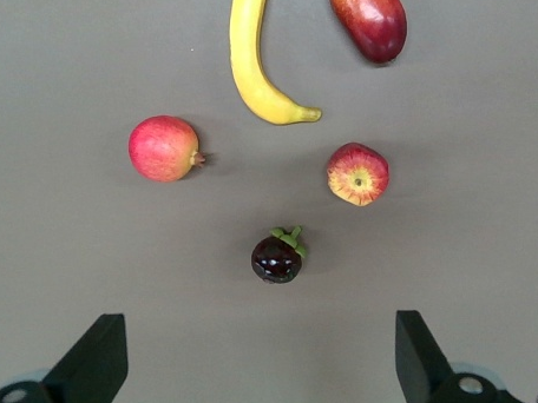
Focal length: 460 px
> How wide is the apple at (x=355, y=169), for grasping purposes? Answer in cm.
7
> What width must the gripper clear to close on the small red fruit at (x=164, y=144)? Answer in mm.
78
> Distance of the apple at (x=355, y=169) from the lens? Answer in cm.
51
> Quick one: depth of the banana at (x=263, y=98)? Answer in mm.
533
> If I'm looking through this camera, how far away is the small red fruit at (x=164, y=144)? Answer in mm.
513
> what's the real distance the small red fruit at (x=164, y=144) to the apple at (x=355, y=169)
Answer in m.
0.22
